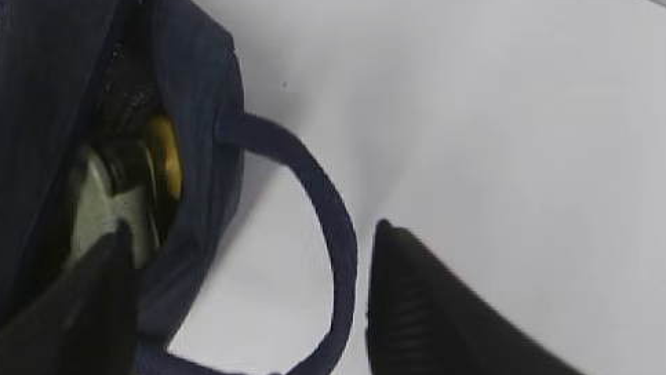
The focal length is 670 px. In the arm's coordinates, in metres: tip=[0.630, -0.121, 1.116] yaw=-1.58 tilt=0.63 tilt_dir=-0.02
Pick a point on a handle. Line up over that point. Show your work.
Handle: at (261, 137)
Spot straight below the gripper: (238, 273)
Offset right in the picture ~ 0.008 m
Offset up in the picture ~ 0.053 m
Picture right, in the arm's axes = (cos(yaw), sin(yaw)) = (cos(-1.58), sin(-1.58)) = (-0.009, -1.000)
Picture up, in the arm's axes = (-sin(yaw), cos(yaw)) = (1.000, -0.009)
Move = offset right * picture right + offset up * picture up = 0.008 * (-0.009, -1.000) + 0.053 * (1.000, -0.009) = (0.053, -0.008) m
Goal = tip + move = (0.630, -0.121) + (0.053, -0.008) = (0.683, -0.129) m
Length of the move = sqrt(0.053**2 + (-0.008)**2) = 0.054 m
Lined up before moving (within 0.02 m)? 0.054 >= 0.02, so no
